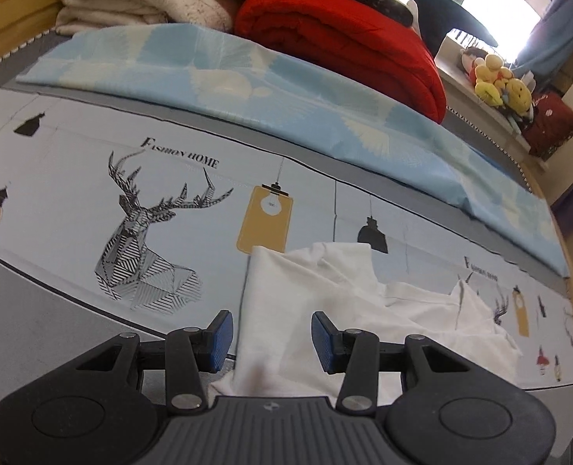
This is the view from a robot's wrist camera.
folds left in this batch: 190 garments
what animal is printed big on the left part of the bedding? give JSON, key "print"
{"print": "deer head with antlers"}
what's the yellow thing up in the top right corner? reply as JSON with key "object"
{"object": "yellow plush toy"}
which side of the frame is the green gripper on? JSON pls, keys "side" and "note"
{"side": "bottom", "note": "the gripper is black, not green"}
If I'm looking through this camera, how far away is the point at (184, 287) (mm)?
Roughly 303 mm.
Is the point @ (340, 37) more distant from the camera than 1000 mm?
No.
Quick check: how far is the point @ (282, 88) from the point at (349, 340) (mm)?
Roughly 585 mm.
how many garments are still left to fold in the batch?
There are 190 garments left to fold.
